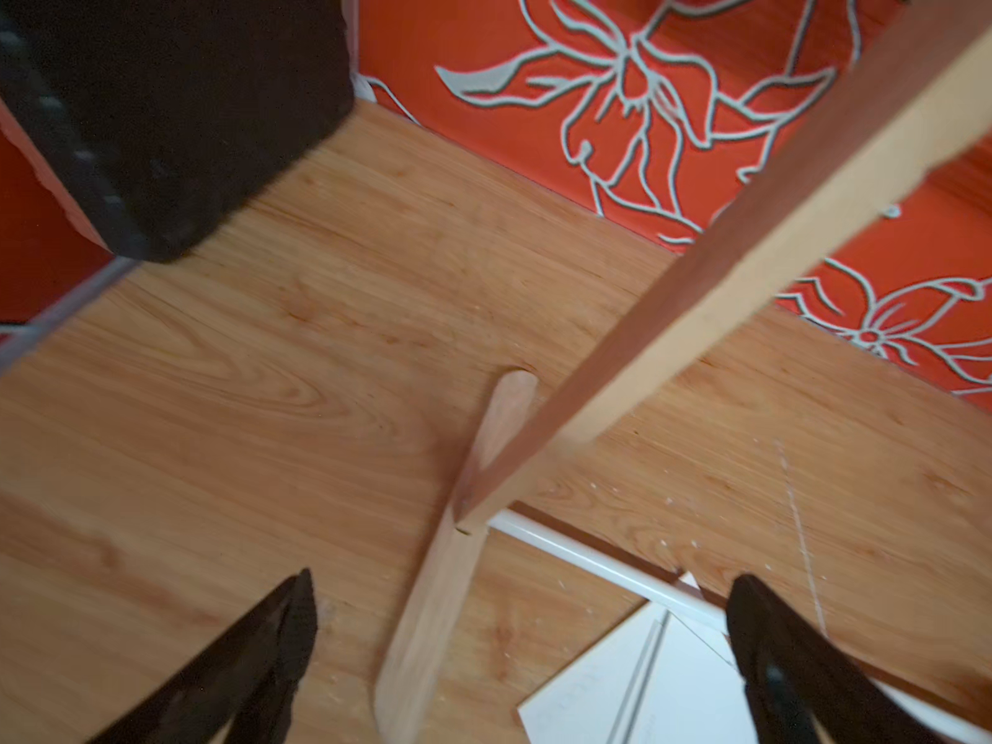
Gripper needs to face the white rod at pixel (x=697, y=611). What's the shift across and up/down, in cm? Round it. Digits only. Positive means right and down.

[11, 17]

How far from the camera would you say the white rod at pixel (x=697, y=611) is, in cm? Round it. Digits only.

27

